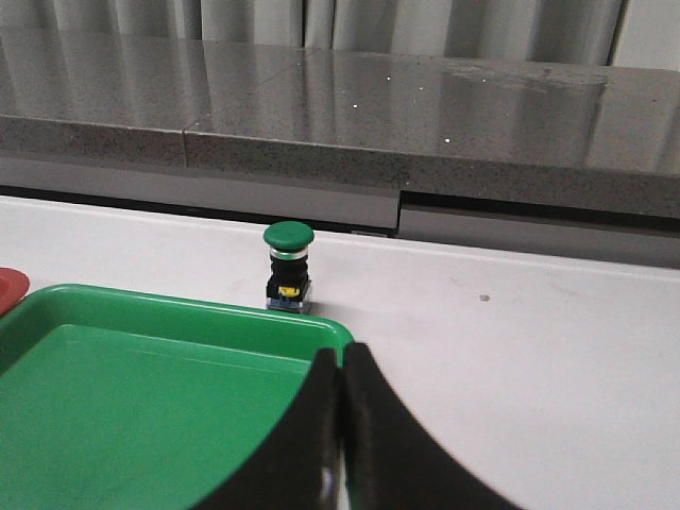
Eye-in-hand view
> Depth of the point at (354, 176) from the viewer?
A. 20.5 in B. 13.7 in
A.
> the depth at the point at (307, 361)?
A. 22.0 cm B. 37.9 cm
B.
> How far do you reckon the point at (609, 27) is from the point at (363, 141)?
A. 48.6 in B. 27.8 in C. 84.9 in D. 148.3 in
B.
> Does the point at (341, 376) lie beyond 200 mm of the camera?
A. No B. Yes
A.
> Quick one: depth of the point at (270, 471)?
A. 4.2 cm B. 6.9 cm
B.
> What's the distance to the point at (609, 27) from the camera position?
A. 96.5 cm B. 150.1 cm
A.
